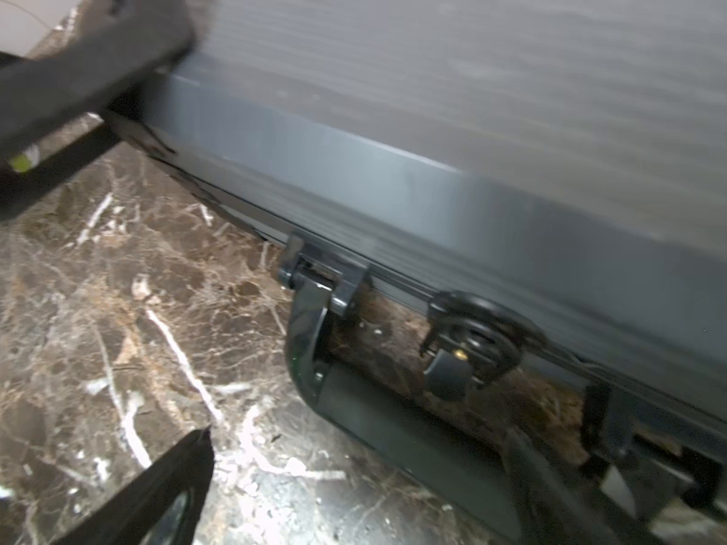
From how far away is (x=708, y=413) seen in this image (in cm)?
7.5

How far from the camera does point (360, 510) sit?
134 millimetres

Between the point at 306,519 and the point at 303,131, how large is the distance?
0.491 ft

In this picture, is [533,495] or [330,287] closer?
[533,495]

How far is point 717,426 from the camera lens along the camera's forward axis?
8.0 cm

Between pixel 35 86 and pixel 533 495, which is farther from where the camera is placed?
pixel 533 495

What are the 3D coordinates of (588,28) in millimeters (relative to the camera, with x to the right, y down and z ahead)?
(47, -47, 64)

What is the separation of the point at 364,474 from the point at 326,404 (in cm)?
3.6

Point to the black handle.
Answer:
(395, 425)

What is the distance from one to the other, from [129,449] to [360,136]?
0.193 meters

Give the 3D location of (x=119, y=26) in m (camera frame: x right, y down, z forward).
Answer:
(-0.058, -0.055, 0.071)

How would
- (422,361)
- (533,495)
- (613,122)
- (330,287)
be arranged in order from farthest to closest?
(422,361) > (330,287) > (533,495) > (613,122)

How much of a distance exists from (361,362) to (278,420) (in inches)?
1.93

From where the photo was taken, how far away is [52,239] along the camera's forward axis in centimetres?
21.3

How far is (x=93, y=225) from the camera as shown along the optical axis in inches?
8.28

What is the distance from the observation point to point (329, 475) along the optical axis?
14.0cm

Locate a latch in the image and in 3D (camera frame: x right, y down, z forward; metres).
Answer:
(466,339), at (0.031, 0.019, 0.092)

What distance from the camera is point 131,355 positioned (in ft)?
0.577

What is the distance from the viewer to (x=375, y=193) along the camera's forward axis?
69mm
